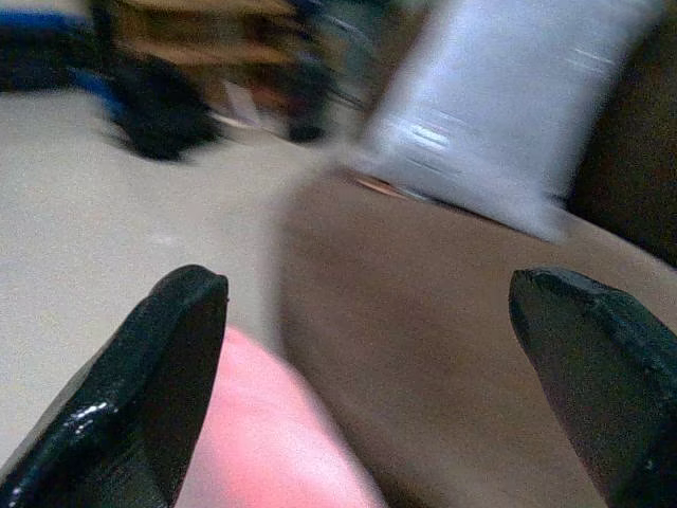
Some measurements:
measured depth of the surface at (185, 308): 74 mm
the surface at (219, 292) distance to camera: 95 mm
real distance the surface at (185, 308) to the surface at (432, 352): 345 mm
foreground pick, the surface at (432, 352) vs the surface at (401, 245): The surface at (432, 352)
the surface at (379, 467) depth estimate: 347 mm
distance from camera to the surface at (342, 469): 328 mm
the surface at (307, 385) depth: 418 mm
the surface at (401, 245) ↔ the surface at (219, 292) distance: 414 mm
